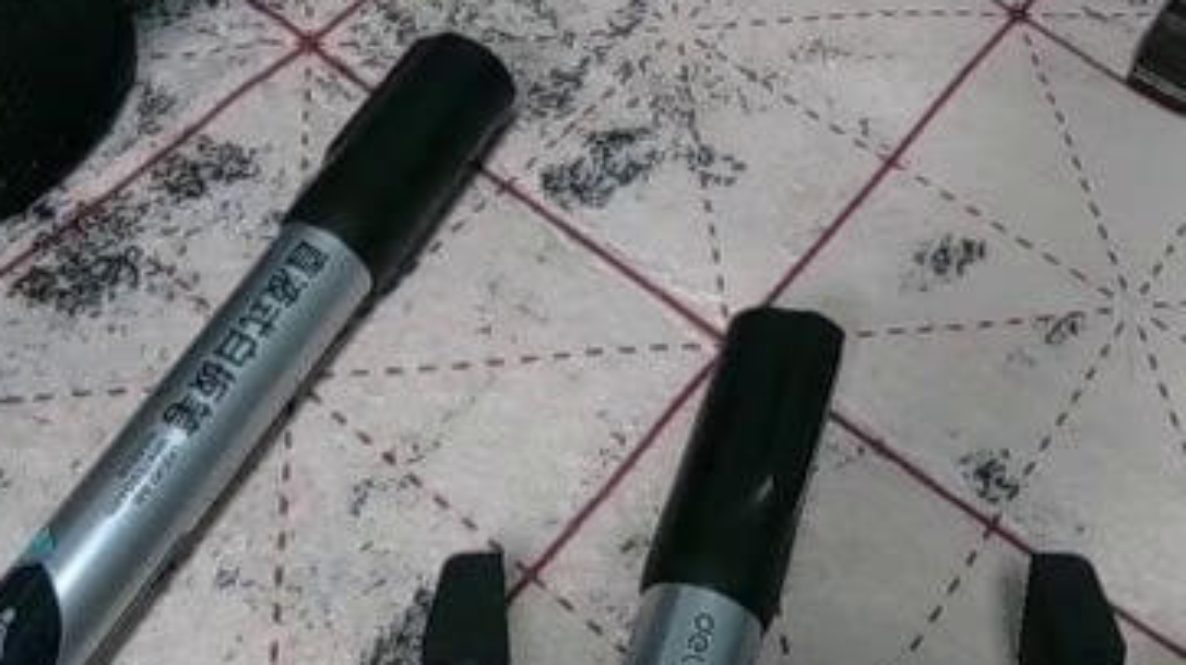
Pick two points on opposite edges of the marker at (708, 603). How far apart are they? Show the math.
Actual span: about 1.7 cm
Endpoints: (642, 585), (768, 620)
Span in the image = sqrt((768 - 642)^2 + (620 - 585)^2) = 131 px
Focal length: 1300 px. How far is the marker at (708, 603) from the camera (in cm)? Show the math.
Depth = focal length * actual span / span in the image = 1300 * 1.7 / 131 = 16.9 cm
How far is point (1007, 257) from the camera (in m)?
0.225
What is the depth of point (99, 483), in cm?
17.0
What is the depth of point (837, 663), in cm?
18.0
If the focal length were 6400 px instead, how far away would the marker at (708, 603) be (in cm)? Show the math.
Depth = focal length * actual span / span in the image = 6400 * 1.7 / 131 = 83.1 cm
